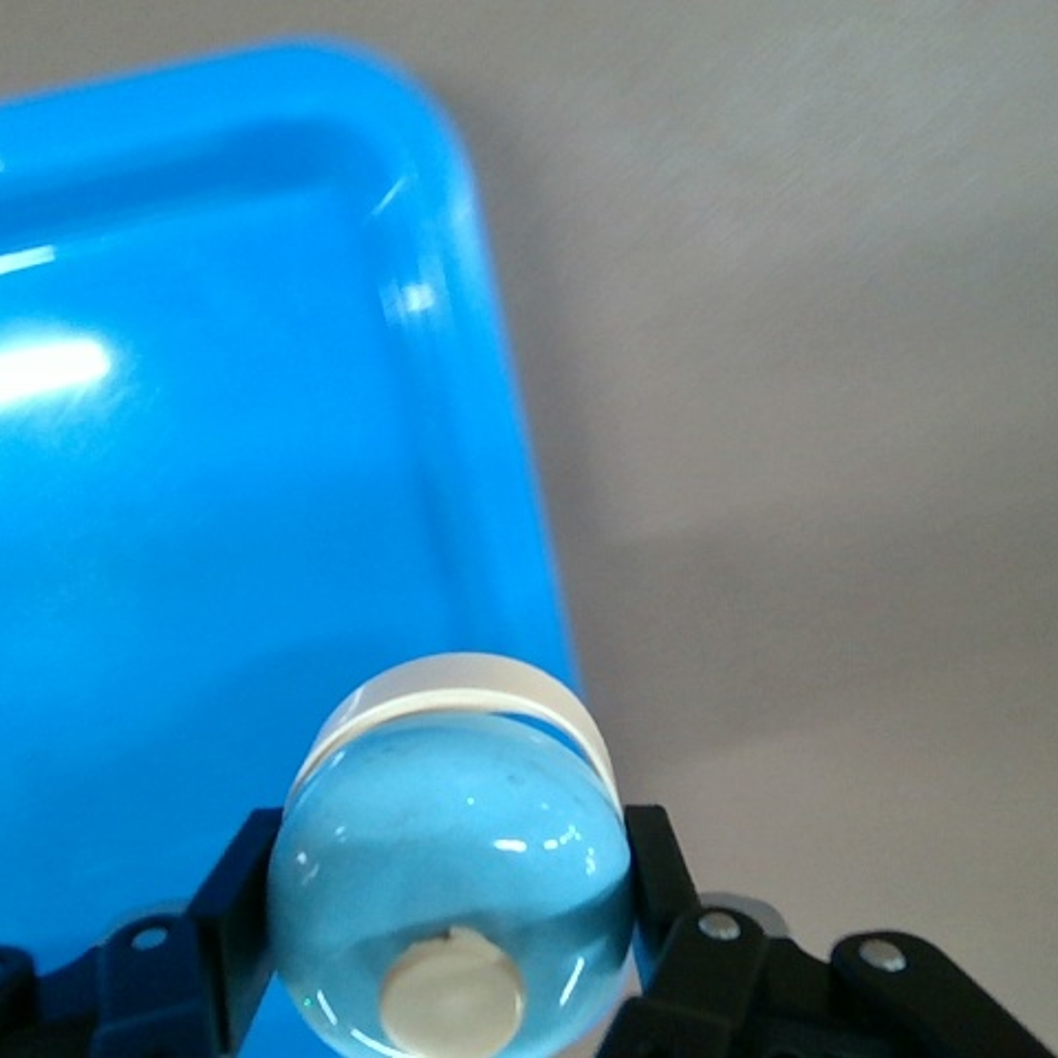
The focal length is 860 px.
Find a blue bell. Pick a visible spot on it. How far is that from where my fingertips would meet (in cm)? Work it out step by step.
Where the fingertips would meet: at (455, 843), depth: about 16.4 cm
Blue bell: at (452, 873), depth: about 11.6 cm
Ahead = object depth - fingertip depth = 11.6 - 16.4 = -4.8 cm
Right of the fingertips: about 0.3 cm
Down from the fingertips: about -1.3 cm
Total distance = sqrt(ahead^2 + right^2 + down^2) = sqrt((-4.8)^2 + 0.3^2 + (-1.3)^2) = 5.0 cm
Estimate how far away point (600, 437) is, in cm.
23.0
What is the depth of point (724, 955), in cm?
10.6
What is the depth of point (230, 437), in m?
0.223
